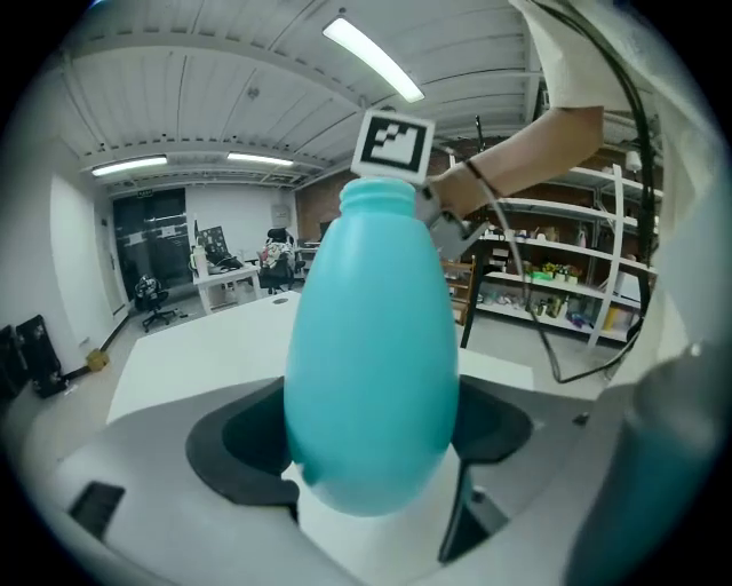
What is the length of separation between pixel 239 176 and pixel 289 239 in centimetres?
292.9

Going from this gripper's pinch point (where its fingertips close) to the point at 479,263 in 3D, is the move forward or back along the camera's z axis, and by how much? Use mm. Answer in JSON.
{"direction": "forward", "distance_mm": 1104}

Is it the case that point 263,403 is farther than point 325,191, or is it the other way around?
point 325,191

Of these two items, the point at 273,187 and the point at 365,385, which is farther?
the point at 273,187

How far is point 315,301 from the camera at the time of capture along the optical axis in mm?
57

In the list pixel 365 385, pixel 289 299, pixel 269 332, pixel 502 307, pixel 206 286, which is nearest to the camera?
pixel 365 385

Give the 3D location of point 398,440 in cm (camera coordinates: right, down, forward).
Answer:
(1.1, 4.6, 4.4)

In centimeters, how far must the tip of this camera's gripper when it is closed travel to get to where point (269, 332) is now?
39.3

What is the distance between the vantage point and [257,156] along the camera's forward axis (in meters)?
2.275

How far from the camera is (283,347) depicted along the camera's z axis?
1.154 ft

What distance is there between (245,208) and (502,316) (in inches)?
235.99

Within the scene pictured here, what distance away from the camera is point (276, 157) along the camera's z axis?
8.360 ft

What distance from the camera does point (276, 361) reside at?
0.310 meters

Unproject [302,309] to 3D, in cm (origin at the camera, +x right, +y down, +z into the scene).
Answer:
(-2.3, 0.6, 6.1)

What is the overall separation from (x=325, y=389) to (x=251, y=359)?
0.356m

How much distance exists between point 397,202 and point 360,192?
0.047 ft

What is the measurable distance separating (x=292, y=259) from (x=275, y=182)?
327.0 centimetres

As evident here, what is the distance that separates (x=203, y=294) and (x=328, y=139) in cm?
338.0

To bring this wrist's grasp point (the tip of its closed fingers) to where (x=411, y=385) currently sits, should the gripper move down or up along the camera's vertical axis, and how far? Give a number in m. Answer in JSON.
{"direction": "up", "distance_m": 0.026}

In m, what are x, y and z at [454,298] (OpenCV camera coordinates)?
(1.297, 0.073, 2.311)

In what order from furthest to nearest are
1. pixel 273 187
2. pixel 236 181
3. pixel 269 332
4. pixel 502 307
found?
pixel 273 187 > pixel 236 181 > pixel 502 307 > pixel 269 332

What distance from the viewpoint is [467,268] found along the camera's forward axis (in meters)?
2.008

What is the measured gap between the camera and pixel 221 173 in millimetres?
2856

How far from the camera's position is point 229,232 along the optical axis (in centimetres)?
361.8

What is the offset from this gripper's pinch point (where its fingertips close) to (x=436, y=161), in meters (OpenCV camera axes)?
(1.211, -2.272, 2.273)

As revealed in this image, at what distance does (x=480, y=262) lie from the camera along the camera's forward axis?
1.205 m
